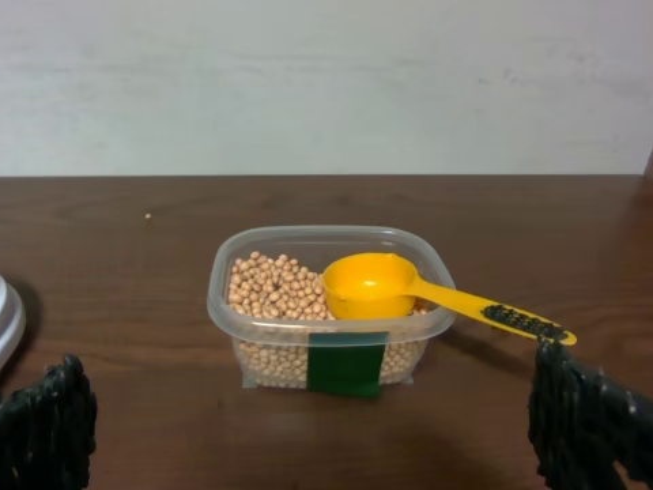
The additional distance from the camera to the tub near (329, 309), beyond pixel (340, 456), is 0.042 m.
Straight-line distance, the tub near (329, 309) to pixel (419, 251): 0.083 m.
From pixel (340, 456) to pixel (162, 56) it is 0.485 m.
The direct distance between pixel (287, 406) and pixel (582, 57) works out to 0.584 m.
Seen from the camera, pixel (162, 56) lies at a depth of 0.520 m.
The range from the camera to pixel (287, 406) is 0.289 m.
